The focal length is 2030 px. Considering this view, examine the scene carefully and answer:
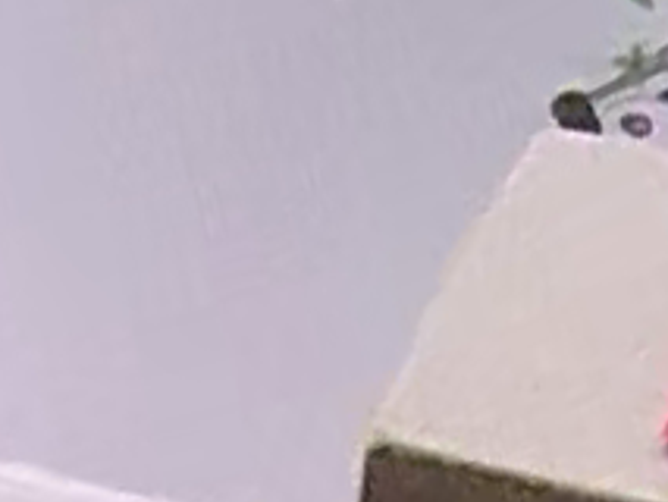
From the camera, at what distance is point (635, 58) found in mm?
1775

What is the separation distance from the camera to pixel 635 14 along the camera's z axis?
1822 mm

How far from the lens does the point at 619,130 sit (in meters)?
1.751

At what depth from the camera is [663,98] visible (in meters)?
1.756

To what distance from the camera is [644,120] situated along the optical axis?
5.747 feet

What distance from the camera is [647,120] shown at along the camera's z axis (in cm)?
175.1
